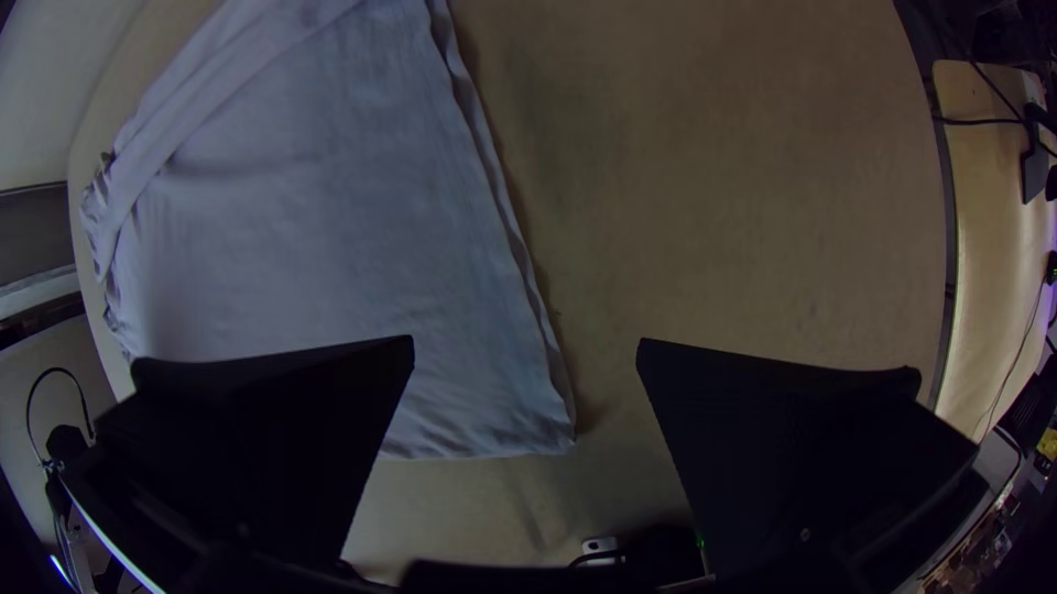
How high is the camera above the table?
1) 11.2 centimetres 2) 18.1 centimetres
2

